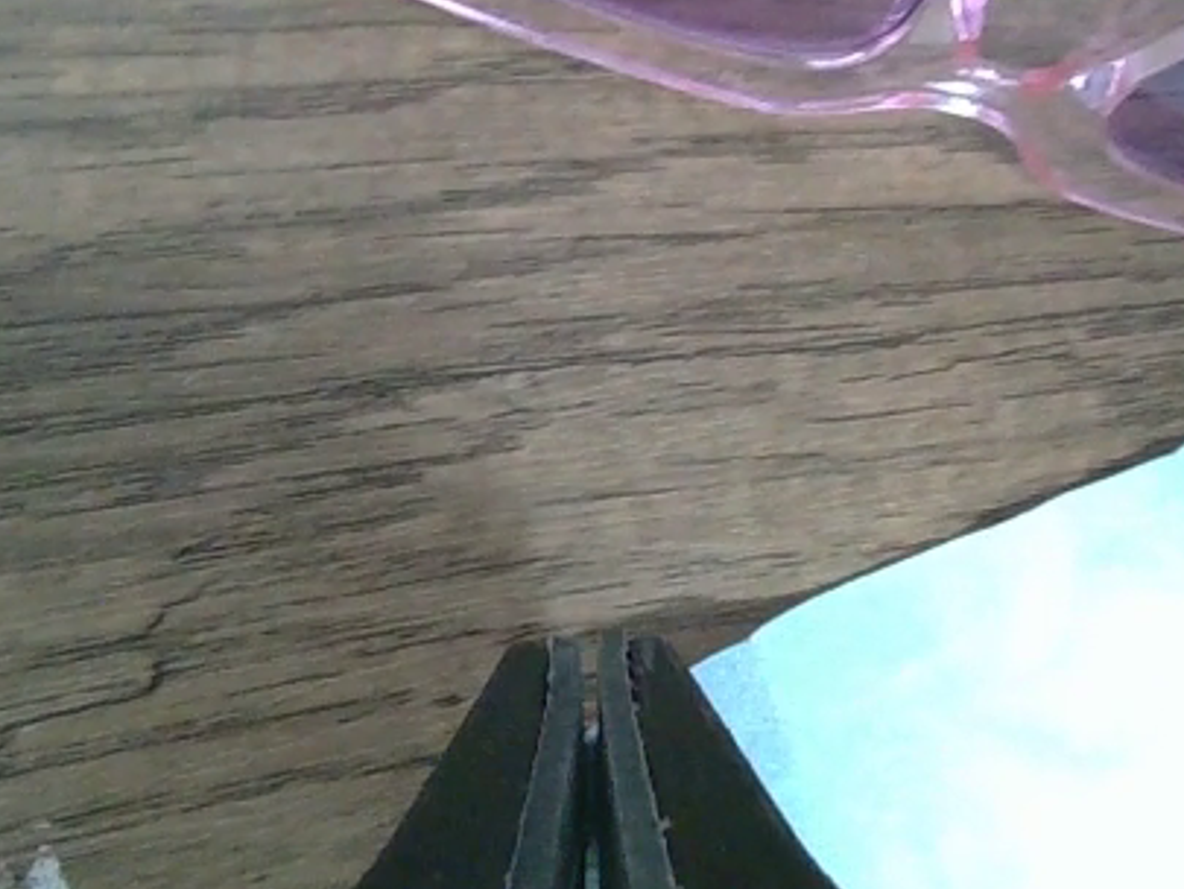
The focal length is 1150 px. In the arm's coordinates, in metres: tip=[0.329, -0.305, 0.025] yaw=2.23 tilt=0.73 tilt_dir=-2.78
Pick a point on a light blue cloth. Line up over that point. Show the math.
Light blue cloth: at (1173, 723)
Going straight down, the gripper lands at: (552, 691)
Error right in the picture ≈ 0.069 m
Error up in the picture ≈ -0.005 m
Picture right, in the arm's axes = (cos(yaw), sin(yaw)) = (cos(2.23), sin(2.23)) = (-0.612, 0.790)
Picture up, in the arm's axes = (-sin(yaw), cos(yaw)) = (-0.790, -0.612)
Move = error right * picture right + error up * picture up = 0.069 * (-0.612, 0.790) + (-0.005) * (-0.790, -0.612) = (-0.038, 0.058) m
New position = tip + move = (0.329, -0.305) + (-0.038, 0.058) = (0.291, -0.247) m
Distance to move = sqrt((-0.038)^2 + 0.058^2) = 0.069 m
Lined up already (within 0.02 m)? 0.069 >= 0.02, so no
